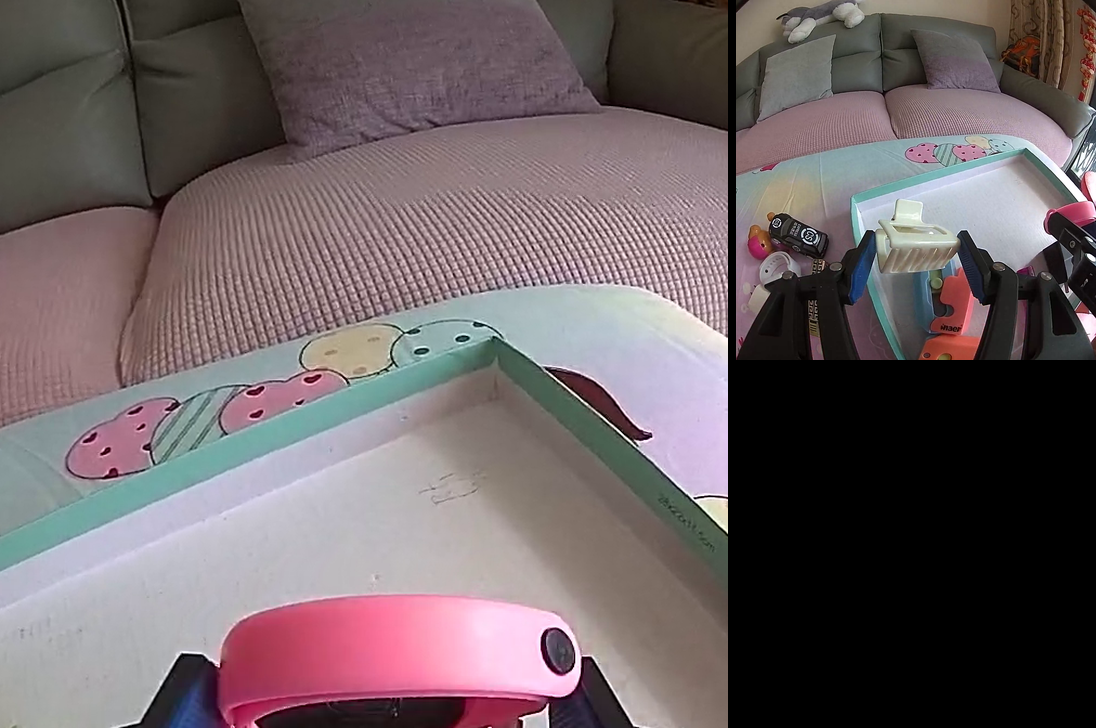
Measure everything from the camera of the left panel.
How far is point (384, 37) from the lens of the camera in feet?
2.45

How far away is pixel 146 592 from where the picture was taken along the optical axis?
0.22 m

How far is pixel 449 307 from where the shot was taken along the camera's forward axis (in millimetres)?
378

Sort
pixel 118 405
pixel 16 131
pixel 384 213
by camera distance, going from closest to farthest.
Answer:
pixel 118 405, pixel 384 213, pixel 16 131

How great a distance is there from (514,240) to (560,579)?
31.9 cm

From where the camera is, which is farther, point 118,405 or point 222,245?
point 222,245

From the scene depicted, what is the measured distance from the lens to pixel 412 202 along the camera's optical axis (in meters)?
0.54

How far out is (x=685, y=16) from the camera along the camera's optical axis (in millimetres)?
872

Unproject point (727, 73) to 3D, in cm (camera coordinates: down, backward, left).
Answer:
(-42.0, -75.3, -48.0)

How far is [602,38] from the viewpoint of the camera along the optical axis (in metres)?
0.95

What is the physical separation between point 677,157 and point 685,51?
1.207 feet

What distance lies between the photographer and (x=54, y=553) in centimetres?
22.8

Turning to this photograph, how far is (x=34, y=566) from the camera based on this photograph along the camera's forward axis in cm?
22.7

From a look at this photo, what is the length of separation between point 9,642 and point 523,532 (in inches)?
7.75

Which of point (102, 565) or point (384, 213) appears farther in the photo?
point (384, 213)

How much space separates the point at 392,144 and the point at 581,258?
33.2cm

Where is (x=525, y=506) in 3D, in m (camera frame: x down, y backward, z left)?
(0.050, -0.229, -0.058)

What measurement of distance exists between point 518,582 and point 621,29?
104.6 centimetres

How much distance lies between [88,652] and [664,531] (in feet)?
0.66

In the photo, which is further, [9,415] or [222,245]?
[222,245]

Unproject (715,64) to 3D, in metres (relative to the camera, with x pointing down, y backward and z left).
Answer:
(-0.444, -0.776, -0.476)

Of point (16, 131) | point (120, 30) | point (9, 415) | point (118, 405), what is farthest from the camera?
point (120, 30)

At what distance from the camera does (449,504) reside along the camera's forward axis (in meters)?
0.23
